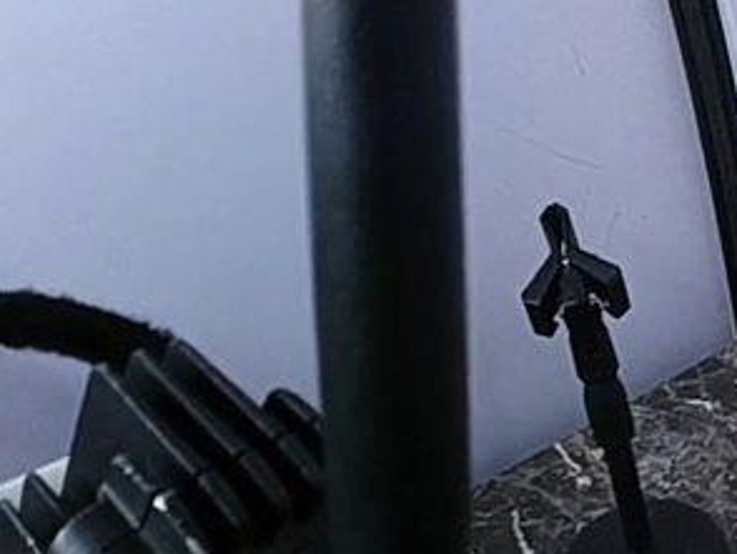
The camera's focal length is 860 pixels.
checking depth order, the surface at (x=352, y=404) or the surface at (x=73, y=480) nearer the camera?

Should be the surface at (x=352, y=404).

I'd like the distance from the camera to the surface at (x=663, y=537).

Somewhere near 0.51 m.

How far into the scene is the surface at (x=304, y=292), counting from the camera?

Around 0.63 m.

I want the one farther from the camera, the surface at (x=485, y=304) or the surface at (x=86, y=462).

I'd go with the surface at (x=485, y=304).

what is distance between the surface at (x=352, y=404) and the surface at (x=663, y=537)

roughly 0.51 m

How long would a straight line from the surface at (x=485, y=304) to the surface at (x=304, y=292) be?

Straight line: 0.15 m.

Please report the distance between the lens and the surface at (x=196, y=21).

Close to 0.56 m.

